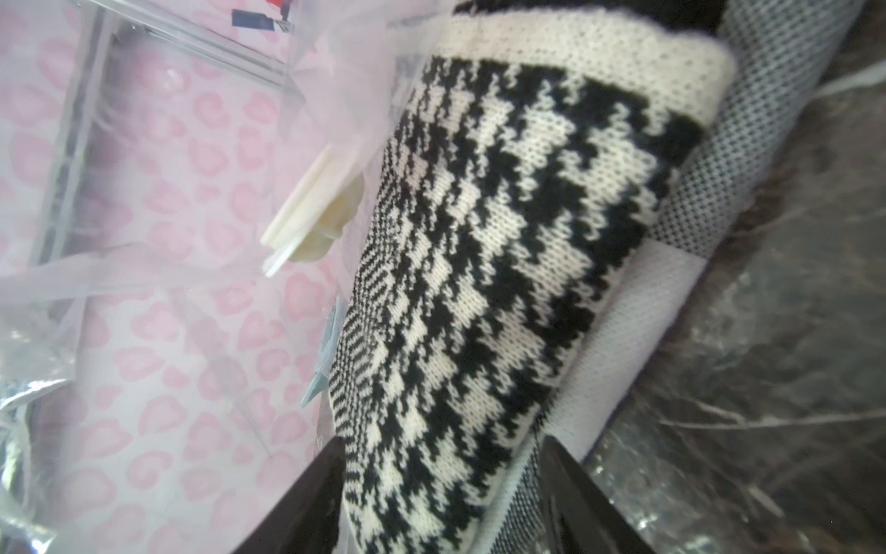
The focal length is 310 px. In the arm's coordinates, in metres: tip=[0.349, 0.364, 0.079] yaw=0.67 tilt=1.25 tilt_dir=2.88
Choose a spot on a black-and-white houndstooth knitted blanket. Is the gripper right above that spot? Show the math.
Black-and-white houndstooth knitted blanket: pixel (561, 108)
Spot straight below the gripper: (499, 452)
Gap right in the image ≈ 0.055 m
Gap up in the image ≈ 0.085 m
Image right, in the arm's axes = (cos(yaw), sin(yaw)) = (cos(0.67), sin(0.67)) = (0.784, 0.621)
Image up, in the arm's axes = (-sin(yaw), cos(yaw)) = (-0.621, 0.784)
Move = gap right · image right + gap up · image up = 0.055 · (0.784, 0.621) + 0.085 · (-0.621, 0.784) = (-0.010, 0.101) m
Goal = tip + move = (0.349, 0.364) + (-0.010, 0.101) = (0.339, 0.465) m
Distance to move = √((-0.010)² + 0.101²) = 0.101 m
Lined up (within 0.02 m)? 0.101 ≥ 0.02, so no
